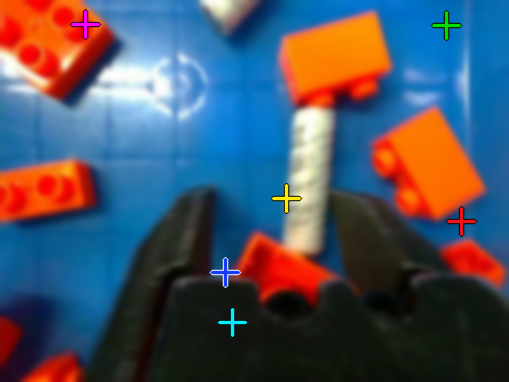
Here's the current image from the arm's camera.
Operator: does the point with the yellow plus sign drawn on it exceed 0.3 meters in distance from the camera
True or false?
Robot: False
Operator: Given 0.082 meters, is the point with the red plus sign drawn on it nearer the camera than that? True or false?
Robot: False
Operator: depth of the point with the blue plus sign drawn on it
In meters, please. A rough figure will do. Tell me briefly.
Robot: Approximately 0.11 meters.
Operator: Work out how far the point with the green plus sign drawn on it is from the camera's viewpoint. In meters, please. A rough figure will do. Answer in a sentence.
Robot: The camera is 0.11 meters from the point with the green plus sign drawn on it.
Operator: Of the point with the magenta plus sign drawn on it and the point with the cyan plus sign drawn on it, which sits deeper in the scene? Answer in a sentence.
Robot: My answer is the point with the magenta plus sign drawn on it.
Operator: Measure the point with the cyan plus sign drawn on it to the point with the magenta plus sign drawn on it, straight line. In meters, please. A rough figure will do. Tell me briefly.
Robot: My estimate is 0.10 meters.
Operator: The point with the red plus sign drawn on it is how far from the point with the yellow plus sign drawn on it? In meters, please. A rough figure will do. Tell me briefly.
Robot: I'd say 0.06 meters.
